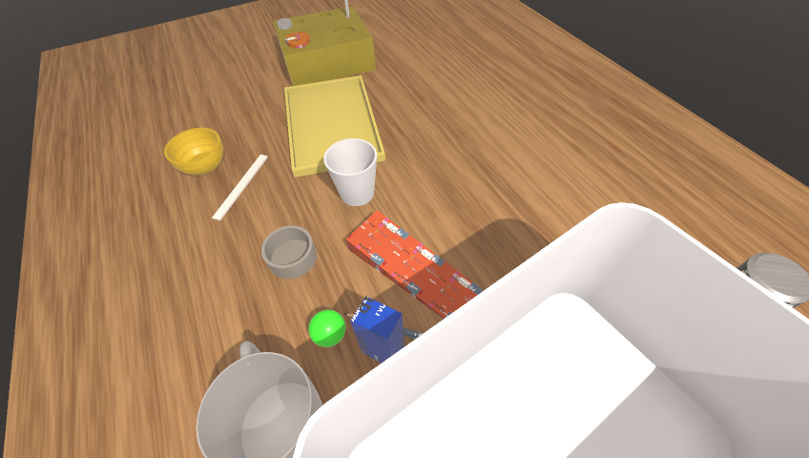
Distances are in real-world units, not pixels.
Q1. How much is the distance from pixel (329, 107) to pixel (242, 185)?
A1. Approximately 22.9 cm.

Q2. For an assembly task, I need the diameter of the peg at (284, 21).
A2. Approximately 2.9 cm.

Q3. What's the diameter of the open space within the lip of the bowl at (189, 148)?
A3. Approximately 7.8 cm.

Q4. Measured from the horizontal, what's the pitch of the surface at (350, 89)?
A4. Approximately 2°.

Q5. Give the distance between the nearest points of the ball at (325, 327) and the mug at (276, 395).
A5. Approximately 3.9 cm.

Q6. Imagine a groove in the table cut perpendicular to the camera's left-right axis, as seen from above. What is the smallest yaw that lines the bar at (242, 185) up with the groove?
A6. Approximately 20°.

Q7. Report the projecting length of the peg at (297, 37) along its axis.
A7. Approximately 0.9 cm.

